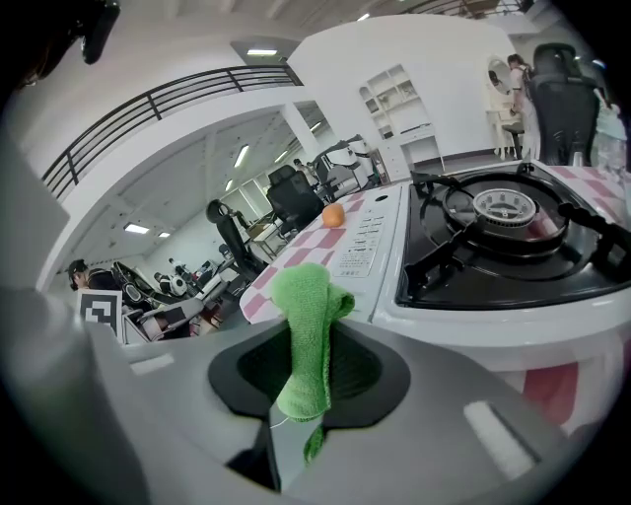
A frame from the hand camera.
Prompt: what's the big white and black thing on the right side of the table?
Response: It's a gas stove with a single visible burner.

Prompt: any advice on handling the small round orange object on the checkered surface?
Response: Grip it gently around the sides and don't let it roll off the edge.

Prompt: how far away is the spot at pixel column 198, row 204 from the camera in this shot
Answer in a sentence.
Response: The spot at pixel column 198, row 204 lies at roughly 185.0 inches from the camera.

Prompt: Compared to the spot at pixel column 198, row 185, how much farther from the lens is the spot at pixel column 289, row 149? Answer in a sentence.
Response: Taking the spot at pixel column 198, row 185 as the reference, the spot at pixel column 289, row 149 is farther away by 63.4 inches.

Prompt: What distance separates the green cloth at column 308, row 334 from the camera? Answer in a sentence.
Response: Looking through the camera, the green cloth at column 308, row 334 is about 3.1 inches away.

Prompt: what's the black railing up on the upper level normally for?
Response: It keeps people from falling off the edge of the upper floor.

Prompt: What is the depth value of the stove at column 379, row 238? Answer in a sentence.
Response: The distance between the lens and the stove at column 379, row 238 is 6.0 inches.

